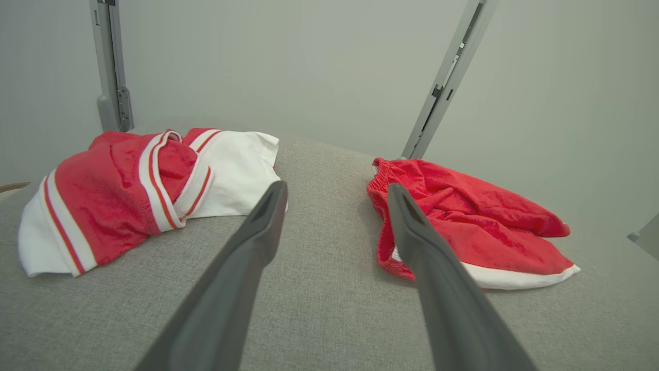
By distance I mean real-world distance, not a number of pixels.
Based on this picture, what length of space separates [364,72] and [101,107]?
77.8 cm

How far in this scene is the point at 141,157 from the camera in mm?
237

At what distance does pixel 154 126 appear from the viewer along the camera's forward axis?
424 millimetres

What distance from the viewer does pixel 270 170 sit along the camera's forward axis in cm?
29.7

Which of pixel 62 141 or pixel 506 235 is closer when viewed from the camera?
pixel 506 235

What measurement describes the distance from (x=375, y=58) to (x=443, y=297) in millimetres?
802

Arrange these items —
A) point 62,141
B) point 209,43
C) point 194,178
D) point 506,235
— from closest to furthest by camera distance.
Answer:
point 194,178
point 506,235
point 62,141
point 209,43

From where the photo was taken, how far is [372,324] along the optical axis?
0.212m

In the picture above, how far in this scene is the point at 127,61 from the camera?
0.776m

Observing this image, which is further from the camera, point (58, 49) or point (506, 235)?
point (58, 49)

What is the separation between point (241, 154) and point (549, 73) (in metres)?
0.948

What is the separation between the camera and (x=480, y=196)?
0.338 metres

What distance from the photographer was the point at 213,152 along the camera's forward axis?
10.89 inches

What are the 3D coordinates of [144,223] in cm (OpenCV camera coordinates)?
(-15.7, 4.0, 20.9)

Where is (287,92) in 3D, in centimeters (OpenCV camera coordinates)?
(-13.6, -27.6, 81.1)

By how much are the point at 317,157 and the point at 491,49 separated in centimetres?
67.4

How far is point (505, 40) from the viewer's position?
707 mm

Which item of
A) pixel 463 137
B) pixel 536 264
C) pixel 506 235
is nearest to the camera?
pixel 536 264

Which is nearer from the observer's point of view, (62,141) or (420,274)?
(420,274)

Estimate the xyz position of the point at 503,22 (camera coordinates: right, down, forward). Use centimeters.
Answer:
(49.4, -44.0, 68.5)

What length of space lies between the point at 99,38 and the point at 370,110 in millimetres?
793

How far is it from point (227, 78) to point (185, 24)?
18.5 centimetres

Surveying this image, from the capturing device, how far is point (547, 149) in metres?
0.854
